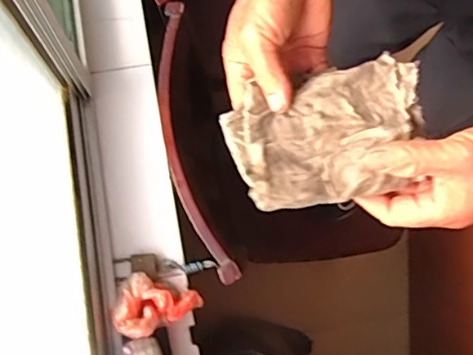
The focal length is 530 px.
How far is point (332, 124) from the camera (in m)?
0.39
